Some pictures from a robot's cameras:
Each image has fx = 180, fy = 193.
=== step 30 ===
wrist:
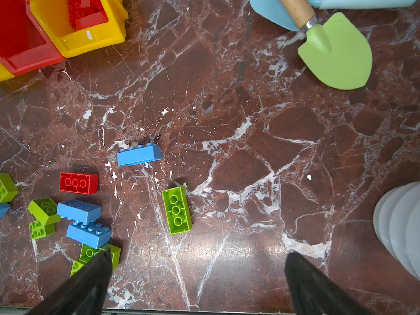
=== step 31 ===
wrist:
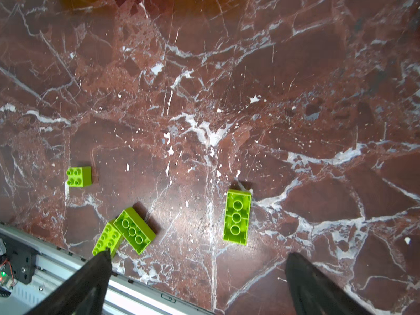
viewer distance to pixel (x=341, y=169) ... 240 millimetres
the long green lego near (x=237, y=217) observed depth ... 248 millimetres
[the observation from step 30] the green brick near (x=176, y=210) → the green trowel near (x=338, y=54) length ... 312 millimetres
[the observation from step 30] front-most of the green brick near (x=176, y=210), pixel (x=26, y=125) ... the green brick near (x=176, y=210)
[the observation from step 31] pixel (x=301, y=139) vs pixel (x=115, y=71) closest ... pixel (x=301, y=139)
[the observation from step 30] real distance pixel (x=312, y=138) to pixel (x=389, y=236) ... 131 millimetres
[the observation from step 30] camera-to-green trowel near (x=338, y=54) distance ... 263 millimetres
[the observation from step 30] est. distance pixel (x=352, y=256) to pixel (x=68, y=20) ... 575 millimetres
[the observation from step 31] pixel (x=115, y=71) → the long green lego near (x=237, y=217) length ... 292 millimetres
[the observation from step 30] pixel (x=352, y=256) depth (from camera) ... 256 millimetres
